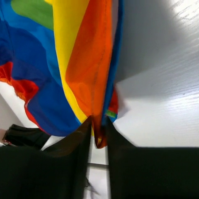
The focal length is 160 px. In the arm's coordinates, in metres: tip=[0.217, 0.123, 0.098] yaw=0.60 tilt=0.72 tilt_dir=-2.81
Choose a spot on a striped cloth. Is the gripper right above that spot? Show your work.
Striped cloth: at (52, 62)
Spot straight below the gripper: (145, 80)
Error right in the picture ≈ -0.147 m
Error up in the picture ≈ -0.012 m (measured parallel to the ground, though from here the point appears above the landing spot)
Picture right, in the arm's axes = (cos(yaw), sin(yaw)) = (cos(0.60), sin(0.60)) = (0.825, 0.565)
Picture up, in the arm's axes = (-sin(yaw), cos(yaw)) = (-0.565, 0.825)
Move = error right × picture right + error up × picture up = -0.147 × (0.825, 0.565) + (-0.012) × (-0.565, 0.825) = (-0.114, -0.093) m
Goal = tip + move = (0.217, 0.123) + (-0.114, -0.093) = (0.103, 0.030) m
Length of the move = √((-0.114)² + (-0.093)²) = 0.147 m
Lined up (within 0.02 m)? 0.147 ≥ 0.02, so no
